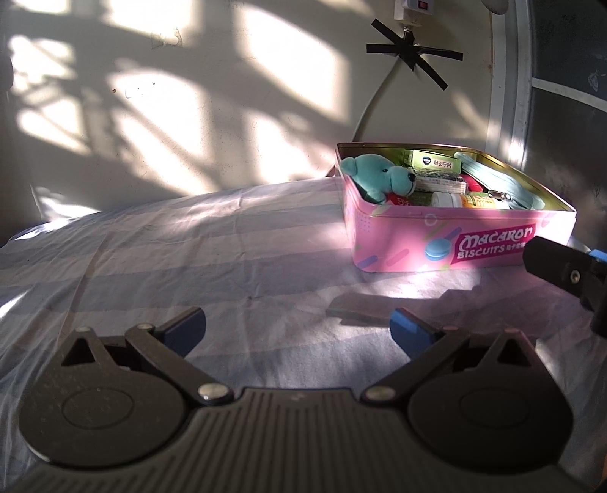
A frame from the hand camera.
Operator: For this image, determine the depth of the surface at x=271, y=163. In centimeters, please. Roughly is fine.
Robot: 51cm.
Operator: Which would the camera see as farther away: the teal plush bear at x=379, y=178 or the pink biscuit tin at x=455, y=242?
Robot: The teal plush bear.
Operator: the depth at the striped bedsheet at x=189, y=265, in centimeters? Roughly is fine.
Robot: 30cm.
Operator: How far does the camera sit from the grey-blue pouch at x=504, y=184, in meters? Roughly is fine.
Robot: 0.28m.
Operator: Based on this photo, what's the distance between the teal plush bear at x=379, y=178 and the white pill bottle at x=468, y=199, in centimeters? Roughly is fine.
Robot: 12cm.
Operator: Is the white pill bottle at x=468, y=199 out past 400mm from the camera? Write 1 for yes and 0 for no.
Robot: 0
